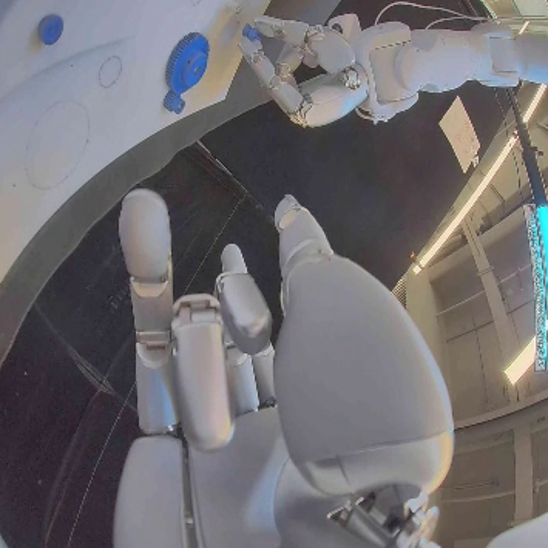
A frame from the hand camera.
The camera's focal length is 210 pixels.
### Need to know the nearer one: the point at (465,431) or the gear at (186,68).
the gear at (186,68)

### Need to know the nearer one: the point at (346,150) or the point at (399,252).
the point at (346,150)

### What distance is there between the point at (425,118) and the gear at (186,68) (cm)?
~112.8 cm

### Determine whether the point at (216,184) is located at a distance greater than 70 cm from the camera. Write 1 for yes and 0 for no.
1

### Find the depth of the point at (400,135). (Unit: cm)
~81.7 cm

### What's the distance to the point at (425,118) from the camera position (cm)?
~76.3 cm

